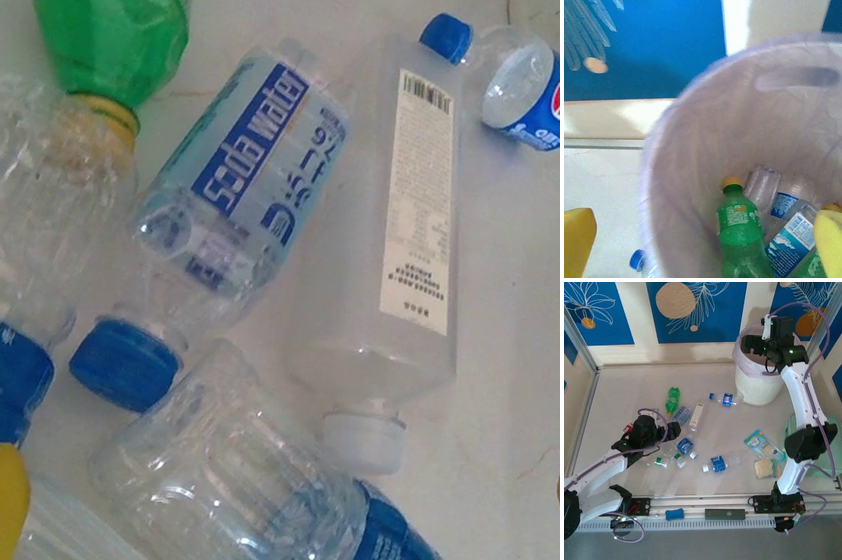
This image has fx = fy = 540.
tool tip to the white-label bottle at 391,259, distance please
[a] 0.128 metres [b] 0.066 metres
a
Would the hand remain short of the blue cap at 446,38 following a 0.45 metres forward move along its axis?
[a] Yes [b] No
b
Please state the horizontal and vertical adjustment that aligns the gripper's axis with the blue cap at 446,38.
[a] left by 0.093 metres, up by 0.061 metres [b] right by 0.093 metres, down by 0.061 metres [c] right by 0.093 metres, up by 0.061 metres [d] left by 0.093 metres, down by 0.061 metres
c
